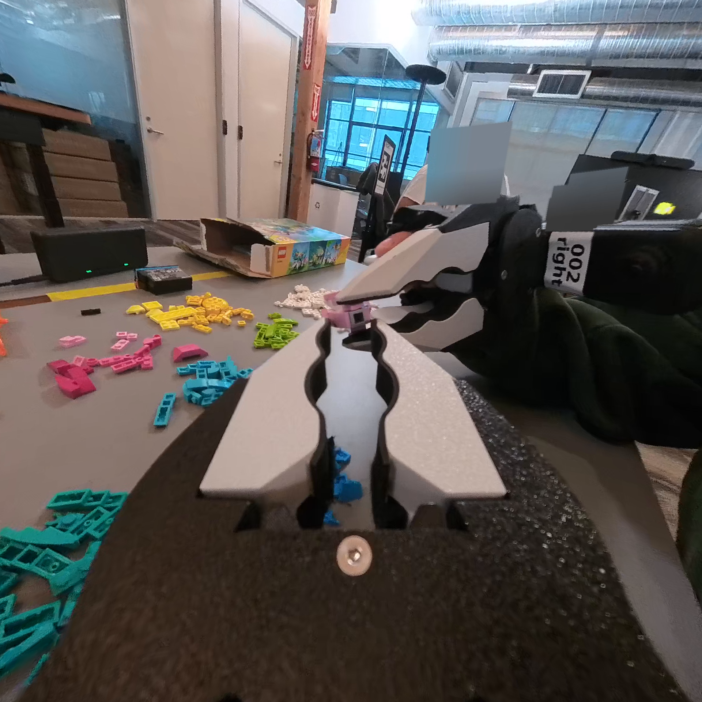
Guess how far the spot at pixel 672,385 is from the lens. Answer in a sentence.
From where the picture was taken, the spot at pixel 672,385 is about 0.28 m away.
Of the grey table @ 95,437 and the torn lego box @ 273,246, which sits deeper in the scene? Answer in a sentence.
Looking at the grey table @ 95,437 and the torn lego box @ 273,246, the one further back is the torn lego box.
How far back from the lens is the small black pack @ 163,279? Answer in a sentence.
The camera sees the small black pack @ 163,279 at a depth of 0.38 m.
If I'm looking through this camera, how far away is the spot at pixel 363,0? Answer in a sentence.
The estimated depth of the spot at pixel 363,0 from the camera is 3.62 m.
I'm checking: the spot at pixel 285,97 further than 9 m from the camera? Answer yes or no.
No.
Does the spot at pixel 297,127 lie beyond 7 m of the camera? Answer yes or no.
No.
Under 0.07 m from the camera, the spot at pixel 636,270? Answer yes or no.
No.
